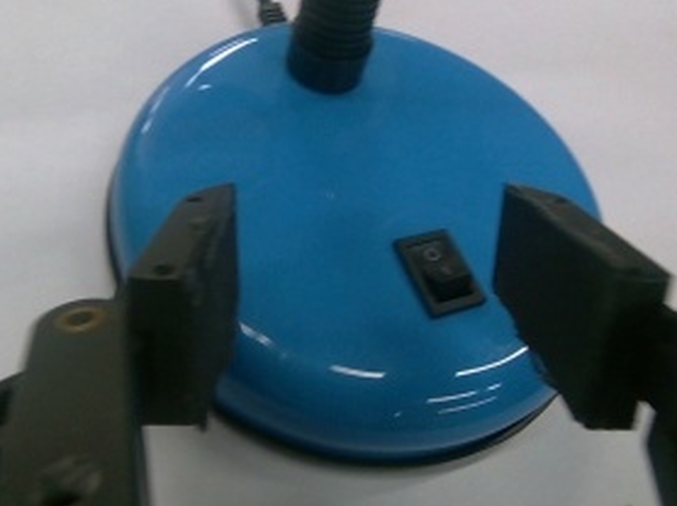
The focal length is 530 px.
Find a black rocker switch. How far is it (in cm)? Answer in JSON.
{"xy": [429, 256], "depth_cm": 12.7}
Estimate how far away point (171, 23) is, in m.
0.203
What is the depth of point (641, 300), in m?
0.068
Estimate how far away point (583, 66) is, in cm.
23.1
